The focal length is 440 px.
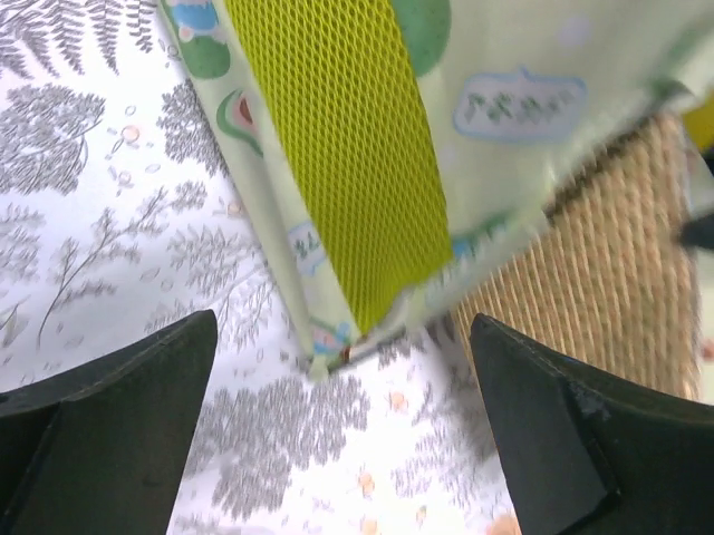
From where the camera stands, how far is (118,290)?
254mm

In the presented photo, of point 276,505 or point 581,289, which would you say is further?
point 276,505

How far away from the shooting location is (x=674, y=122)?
17.0 cm

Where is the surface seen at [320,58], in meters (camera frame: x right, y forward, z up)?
(-0.013, 0.201, 0.098)

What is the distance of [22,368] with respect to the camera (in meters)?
0.239

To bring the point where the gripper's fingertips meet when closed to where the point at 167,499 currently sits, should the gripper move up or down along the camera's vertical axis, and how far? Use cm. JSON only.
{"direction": "down", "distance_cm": 4.1}

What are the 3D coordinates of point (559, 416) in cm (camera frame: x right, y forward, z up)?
(4.4, 8.9, -3.0)

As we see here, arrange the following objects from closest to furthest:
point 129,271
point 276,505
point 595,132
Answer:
point 595,132 < point 129,271 < point 276,505

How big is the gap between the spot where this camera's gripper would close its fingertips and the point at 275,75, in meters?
0.136

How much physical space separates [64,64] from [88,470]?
251mm

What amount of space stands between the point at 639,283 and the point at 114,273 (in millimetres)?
278

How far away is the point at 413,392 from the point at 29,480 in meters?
0.284

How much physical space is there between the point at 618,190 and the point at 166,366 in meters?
0.196

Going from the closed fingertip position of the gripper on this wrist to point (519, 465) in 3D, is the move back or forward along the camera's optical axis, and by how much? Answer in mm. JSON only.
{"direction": "back", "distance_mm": 39}

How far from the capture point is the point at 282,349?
0.949 feet

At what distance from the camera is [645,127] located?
0.175m

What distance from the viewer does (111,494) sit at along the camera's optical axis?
85 mm

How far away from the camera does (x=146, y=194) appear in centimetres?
25.8

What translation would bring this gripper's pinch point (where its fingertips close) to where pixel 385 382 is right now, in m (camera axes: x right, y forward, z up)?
(0.028, 0.166, -0.062)

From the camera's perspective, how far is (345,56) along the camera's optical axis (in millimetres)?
197

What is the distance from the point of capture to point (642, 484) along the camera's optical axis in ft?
0.213

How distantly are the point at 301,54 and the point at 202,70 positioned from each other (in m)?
0.079

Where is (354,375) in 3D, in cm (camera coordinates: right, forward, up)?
(0.4, 30.7, -7.3)

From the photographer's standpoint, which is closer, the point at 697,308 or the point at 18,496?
the point at 18,496

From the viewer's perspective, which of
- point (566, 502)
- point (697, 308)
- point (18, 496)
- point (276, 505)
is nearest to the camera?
point (18, 496)

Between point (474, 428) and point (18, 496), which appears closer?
point (18, 496)

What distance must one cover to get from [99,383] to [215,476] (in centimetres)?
22.4
